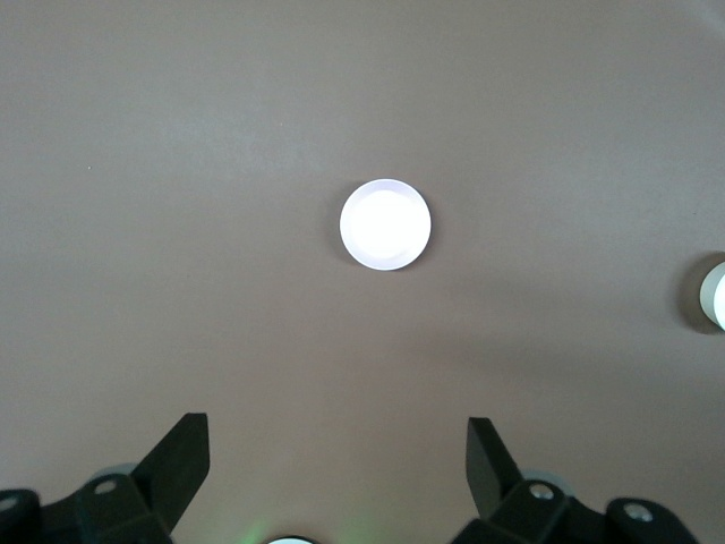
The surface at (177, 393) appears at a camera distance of 68 centimetres.
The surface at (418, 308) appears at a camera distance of 64 centimetres.
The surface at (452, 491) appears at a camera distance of 68 centimetres.
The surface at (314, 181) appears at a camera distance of 62 centimetres.
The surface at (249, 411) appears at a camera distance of 68 centimetres.
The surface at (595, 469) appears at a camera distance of 66 centimetres.
